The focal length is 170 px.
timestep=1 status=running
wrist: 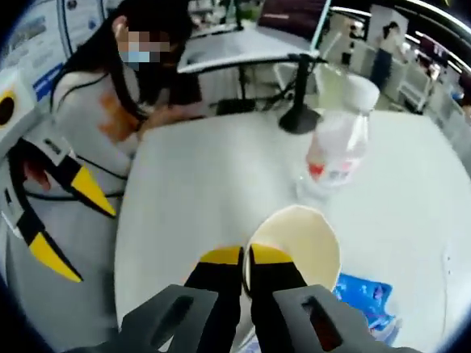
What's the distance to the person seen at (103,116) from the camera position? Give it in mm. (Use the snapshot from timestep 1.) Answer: around 379 mm
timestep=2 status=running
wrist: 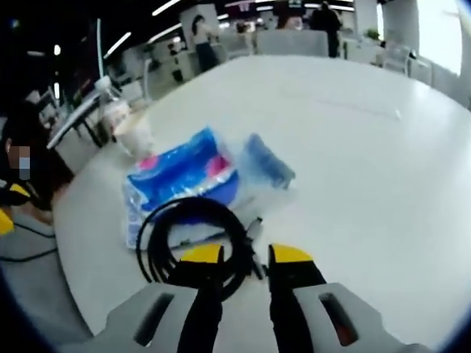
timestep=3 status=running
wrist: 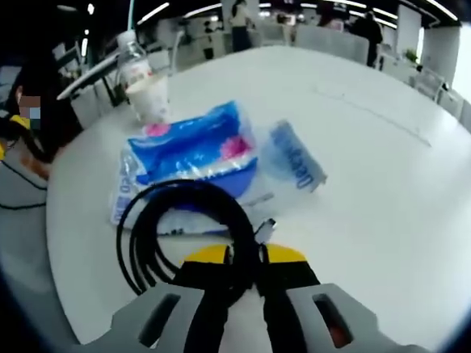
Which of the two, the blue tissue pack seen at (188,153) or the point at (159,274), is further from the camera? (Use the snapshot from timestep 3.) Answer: the blue tissue pack seen at (188,153)
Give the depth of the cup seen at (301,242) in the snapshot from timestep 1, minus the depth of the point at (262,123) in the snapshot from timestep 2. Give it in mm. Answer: -180 mm
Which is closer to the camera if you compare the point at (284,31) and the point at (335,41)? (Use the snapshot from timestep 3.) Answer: the point at (335,41)
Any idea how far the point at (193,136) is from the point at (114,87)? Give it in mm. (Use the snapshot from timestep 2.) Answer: around 219 mm
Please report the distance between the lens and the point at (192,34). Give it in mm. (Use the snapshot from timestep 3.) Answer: around 3219 mm
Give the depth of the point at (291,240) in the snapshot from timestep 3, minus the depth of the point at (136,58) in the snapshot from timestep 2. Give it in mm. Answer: -3129 mm
